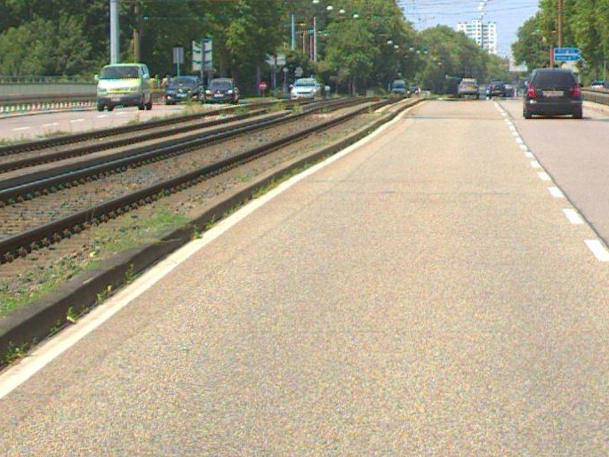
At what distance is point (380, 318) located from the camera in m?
18.4

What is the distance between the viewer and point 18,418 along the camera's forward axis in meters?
13.4

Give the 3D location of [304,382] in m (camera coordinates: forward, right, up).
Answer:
(14.78, 0.00, -0.74)

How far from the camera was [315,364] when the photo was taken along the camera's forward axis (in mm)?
15645

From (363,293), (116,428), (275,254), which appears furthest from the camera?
(275,254)

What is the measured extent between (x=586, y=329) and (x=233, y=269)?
5313 millimetres

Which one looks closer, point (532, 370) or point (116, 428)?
point (116, 428)

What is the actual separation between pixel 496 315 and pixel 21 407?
18.4ft

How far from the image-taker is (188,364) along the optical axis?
15.6 meters

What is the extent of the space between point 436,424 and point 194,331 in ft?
15.5

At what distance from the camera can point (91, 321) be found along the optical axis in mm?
17986

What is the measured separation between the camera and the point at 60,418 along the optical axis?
1329cm

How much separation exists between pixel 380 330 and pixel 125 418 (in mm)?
4557

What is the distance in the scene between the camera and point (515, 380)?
14.8 m

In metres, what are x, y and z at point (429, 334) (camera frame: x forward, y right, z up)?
(17.36, 0.71, -0.60)

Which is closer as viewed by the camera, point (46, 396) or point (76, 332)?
point (46, 396)

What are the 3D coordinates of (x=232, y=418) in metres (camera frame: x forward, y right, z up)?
(13.32, -0.31, -0.82)

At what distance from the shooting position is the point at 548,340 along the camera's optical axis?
17.1 m

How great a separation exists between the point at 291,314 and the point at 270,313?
14cm

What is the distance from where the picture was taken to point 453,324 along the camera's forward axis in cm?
1824

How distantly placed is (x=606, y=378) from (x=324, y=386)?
1.43 metres

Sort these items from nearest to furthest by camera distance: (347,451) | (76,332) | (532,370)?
1. (347,451)
2. (532,370)
3. (76,332)
